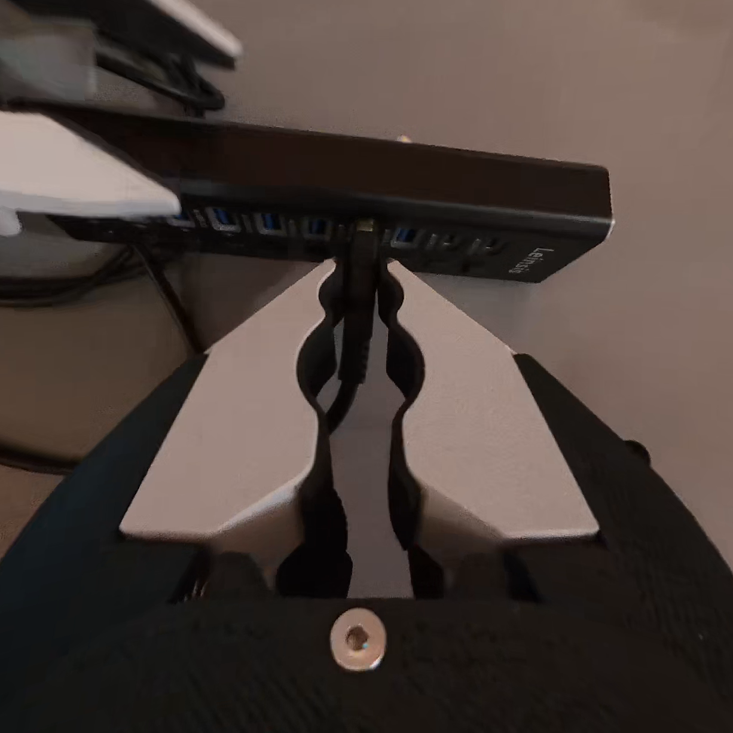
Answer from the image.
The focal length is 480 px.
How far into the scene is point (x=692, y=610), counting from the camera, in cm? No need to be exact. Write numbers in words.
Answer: Six centimetres
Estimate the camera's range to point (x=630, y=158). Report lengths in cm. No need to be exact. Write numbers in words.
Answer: Nineteen centimetres
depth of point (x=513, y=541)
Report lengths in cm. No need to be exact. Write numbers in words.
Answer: Seven centimetres
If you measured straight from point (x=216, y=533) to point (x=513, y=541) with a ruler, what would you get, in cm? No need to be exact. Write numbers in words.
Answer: Four centimetres
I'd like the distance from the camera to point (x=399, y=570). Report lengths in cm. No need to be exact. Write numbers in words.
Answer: Sixteen centimetres
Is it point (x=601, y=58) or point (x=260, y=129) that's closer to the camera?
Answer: Point (x=260, y=129)
